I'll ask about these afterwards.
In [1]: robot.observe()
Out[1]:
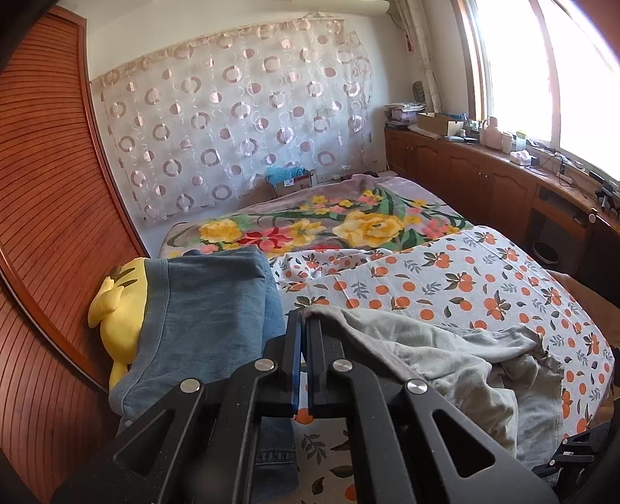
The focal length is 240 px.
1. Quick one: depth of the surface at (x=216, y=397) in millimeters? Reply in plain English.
From the viewpoint of this photo, the surface at (x=216, y=397) is 64 mm away.
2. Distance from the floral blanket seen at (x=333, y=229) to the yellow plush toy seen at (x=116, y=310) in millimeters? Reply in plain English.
The real-world distance between the yellow plush toy seen at (x=116, y=310) and the floral blanket seen at (x=333, y=229) is approximately 830 mm.
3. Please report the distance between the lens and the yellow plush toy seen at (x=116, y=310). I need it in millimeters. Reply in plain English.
The range from the camera to the yellow plush toy seen at (x=116, y=310) is 434 mm.
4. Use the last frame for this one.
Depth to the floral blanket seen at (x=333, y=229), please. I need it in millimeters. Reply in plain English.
The distance from the camera to the floral blanket seen at (x=333, y=229) is 984 mm.
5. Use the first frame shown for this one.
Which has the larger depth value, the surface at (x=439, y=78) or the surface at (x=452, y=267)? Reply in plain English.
From the camera's viewpoint, the farther of the surface at (x=439, y=78) and the surface at (x=452, y=267) is the surface at (x=439, y=78).
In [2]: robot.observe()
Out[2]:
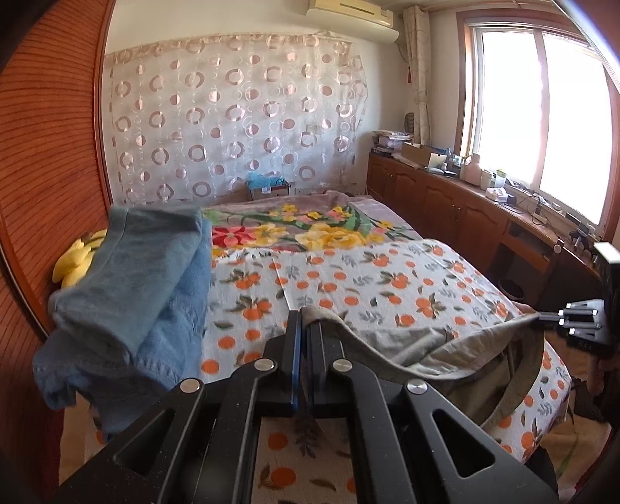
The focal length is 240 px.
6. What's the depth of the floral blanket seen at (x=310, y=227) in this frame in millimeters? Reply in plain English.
The range from the camera to the floral blanket seen at (x=310, y=227) is 1103 mm.
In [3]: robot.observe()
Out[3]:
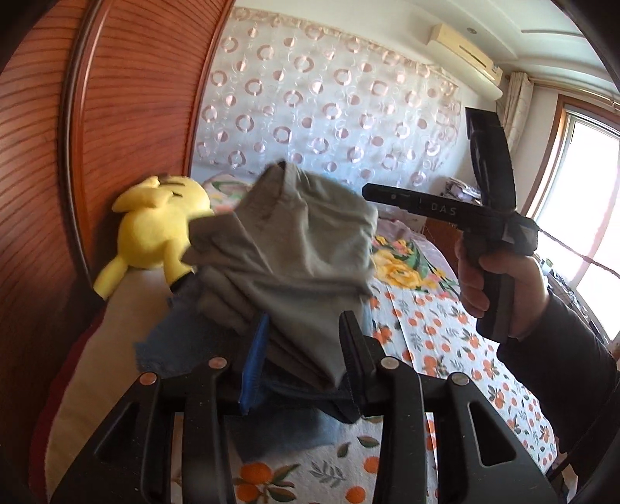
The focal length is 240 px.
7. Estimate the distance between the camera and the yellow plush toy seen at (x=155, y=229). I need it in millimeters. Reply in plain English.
The z-distance from the camera to the yellow plush toy seen at (x=155, y=229) is 457 mm.
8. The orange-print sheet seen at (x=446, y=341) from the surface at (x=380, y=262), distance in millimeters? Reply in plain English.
From the orange-print sheet seen at (x=446, y=341) to the surface at (x=380, y=262) it is 706 mm.
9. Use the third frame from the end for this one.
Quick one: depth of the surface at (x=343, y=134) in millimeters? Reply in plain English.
Along the camera's viewing axis, the surface at (x=343, y=134) is 1803 mm out.
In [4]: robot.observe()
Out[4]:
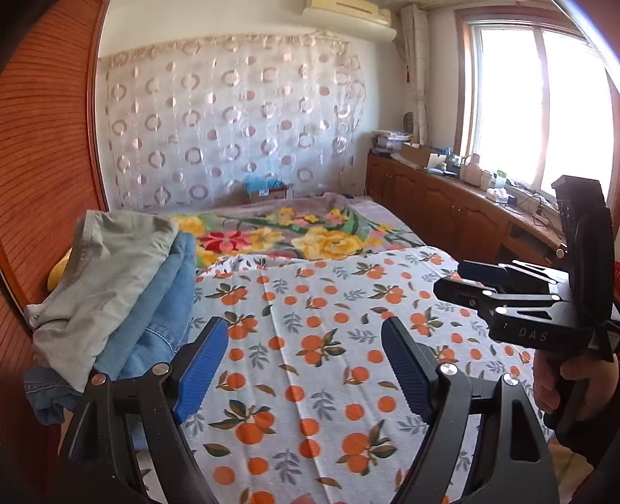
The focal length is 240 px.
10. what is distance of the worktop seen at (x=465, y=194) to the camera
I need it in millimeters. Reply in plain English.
As far as I can tell, the worktop seen at (x=465, y=194) is 1193 mm from the camera.
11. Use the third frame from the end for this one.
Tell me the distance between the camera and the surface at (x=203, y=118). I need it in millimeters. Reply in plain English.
The camera sees the surface at (x=203, y=118) at a depth of 1471 mm.
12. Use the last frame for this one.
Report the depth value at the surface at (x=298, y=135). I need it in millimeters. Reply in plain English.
The surface at (x=298, y=135) has a depth from the camera of 1776 mm.
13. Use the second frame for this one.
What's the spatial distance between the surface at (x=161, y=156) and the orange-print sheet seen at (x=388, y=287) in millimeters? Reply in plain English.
The surface at (x=161, y=156) and the orange-print sheet seen at (x=388, y=287) are 1900 mm apart.
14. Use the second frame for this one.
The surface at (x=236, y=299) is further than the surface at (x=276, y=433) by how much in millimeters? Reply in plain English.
Relative to the surface at (x=276, y=433), the surface at (x=236, y=299) is further back by 150 mm.
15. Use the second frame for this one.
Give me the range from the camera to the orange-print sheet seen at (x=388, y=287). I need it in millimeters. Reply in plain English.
Looking through the camera, the orange-print sheet seen at (x=388, y=287) is about 362 mm away.
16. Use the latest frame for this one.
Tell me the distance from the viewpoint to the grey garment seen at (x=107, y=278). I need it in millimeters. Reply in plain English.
The grey garment seen at (x=107, y=278) lies at roughly 163 mm from the camera.
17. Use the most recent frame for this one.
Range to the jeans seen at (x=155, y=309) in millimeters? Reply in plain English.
The image puts the jeans seen at (x=155, y=309) at a depth of 195 mm.
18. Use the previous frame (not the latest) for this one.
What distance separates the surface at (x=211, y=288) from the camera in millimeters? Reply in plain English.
Along the camera's viewing axis, the surface at (x=211, y=288) is 139 mm out.
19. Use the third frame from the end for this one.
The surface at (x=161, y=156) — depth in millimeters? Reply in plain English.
The range from the camera to the surface at (x=161, y=156) is 1503 mm.
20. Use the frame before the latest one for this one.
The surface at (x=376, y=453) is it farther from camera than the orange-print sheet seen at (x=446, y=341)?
Nope
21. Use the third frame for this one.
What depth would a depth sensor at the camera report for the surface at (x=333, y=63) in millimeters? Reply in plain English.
The surface at (x=333, y=63) has a depth from the camera of 1340 mm.
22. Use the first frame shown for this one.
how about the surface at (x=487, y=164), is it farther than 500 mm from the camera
Yep
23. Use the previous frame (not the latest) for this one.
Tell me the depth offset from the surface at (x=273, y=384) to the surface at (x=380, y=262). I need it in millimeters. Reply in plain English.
Measured from the camera, the surface at (x=380, y=262) sits behind the surface at (x=273, y=384) by 890 mm.
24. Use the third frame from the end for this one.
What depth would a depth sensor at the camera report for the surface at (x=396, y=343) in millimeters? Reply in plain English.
Along the camera's viewing axis, the surface at (x=396, y=343) is 245 mm out.
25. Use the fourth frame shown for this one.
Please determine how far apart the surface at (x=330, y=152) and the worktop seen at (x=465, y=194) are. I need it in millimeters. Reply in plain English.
The 3D distance between the surface at (x=330, y=152) and the worktop seen at (x=465, y=194) comes to 1183 mm.
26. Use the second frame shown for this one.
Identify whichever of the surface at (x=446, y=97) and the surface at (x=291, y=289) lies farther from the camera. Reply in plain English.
Of the pair the surface at (x=446, y=97) and the surface at (x=291, y=289), the one farther out is the surface at (x=446, y=97).
